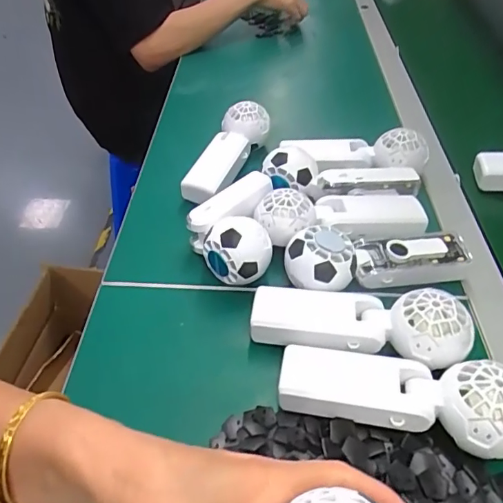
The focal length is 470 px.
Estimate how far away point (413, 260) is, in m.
0.432
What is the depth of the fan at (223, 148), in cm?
57.0
